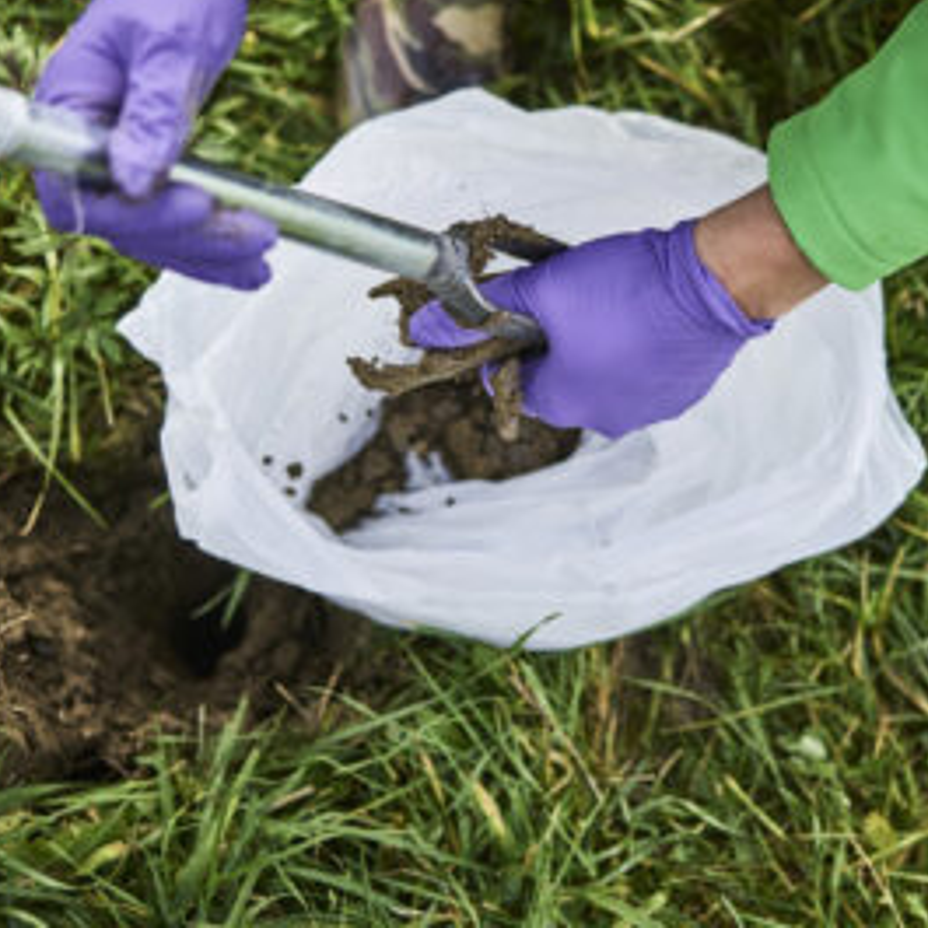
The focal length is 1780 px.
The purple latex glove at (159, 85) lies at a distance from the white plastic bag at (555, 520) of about 37 cm.
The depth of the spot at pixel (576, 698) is 98 cm.
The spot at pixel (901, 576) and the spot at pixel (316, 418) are 35 cm apart.
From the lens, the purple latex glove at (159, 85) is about 76 cm away.
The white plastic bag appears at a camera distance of 100 cm.
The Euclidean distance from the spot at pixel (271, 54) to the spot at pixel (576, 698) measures 43 cm.
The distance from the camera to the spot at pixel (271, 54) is 110 cm.
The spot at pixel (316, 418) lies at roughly 102 cm from the camera.
